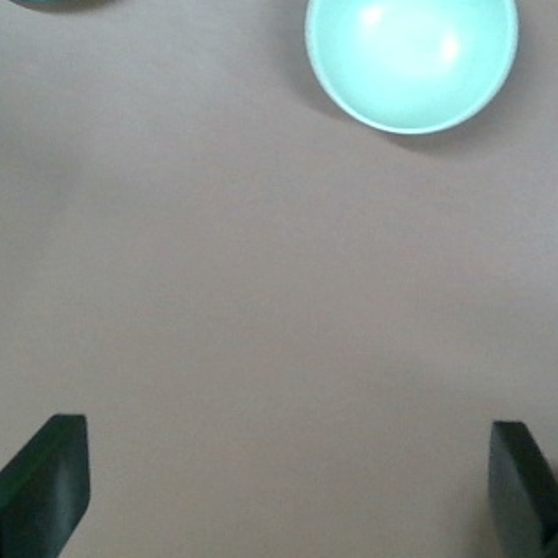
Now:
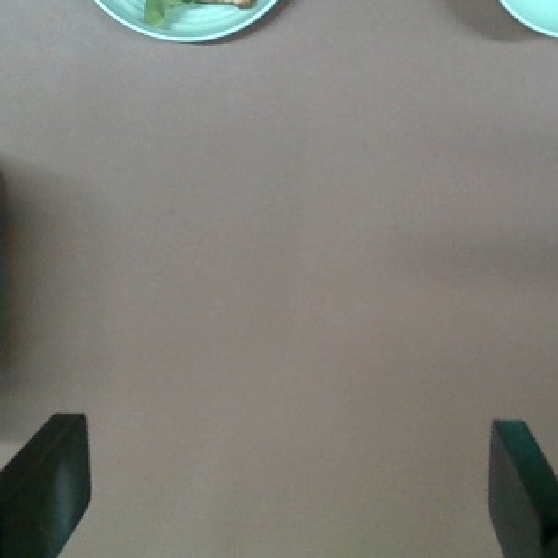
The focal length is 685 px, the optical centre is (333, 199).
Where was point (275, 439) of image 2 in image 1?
out of view
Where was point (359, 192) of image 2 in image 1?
[124, 218]
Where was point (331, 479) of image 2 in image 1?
out of view
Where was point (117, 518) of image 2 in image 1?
out of view
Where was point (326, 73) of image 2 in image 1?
[132, 79]
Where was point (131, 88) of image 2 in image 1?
out of view
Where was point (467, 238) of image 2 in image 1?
[221, 309]
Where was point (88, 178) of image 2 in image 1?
out of view
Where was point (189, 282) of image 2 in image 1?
out of view
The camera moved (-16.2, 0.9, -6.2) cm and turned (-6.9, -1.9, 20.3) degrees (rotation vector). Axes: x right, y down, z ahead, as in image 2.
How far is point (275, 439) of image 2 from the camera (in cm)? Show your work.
Same point in image 1: out of view, so can't triangulate
Estimated depth ≈ 64.4 cm
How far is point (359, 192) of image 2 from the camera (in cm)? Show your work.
Same point in image 1: (124, 218)
Lens distortion: small
Corrected for the turn = (124, 218) rotated by (6.9, 1.9, -20.3) degrees = (154, 204)
Disparity in x = 154 - 359 = -205 px
Pixels from centre = 154 - 333 = -179 px
Depth = (focal length · move right - pixels from centre · move ahead) / disparity = (685 · (-16.2) - (-179) · (-6.2)) / (-205) = (-11097 - 1109.8) / (-205) = -12206.8 / (-205) = 59.5 cm
